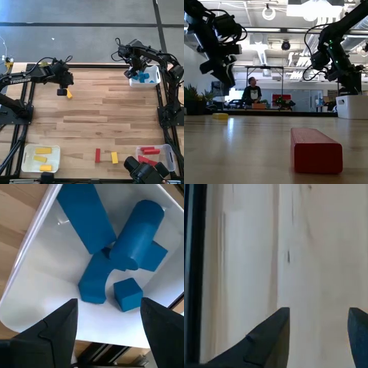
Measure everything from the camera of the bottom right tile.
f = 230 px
1. From where this photo was taken, how far away is the spot at [300, 351] (mm)? Roughly is fine.
217 mm
2. Of the two, the spot at [222, 218] and the spot at [284, 332], which one is farther back?
the spot at [222, 218]
3. I'm trying to tell which is farther from the camera, the spot at [230, 226] or the spot at [329, 283].
the spot at [230, 226]
4. What is the distance between the camera and the spot at [309, 364] (mm)? Roughly is fine.
212 mm
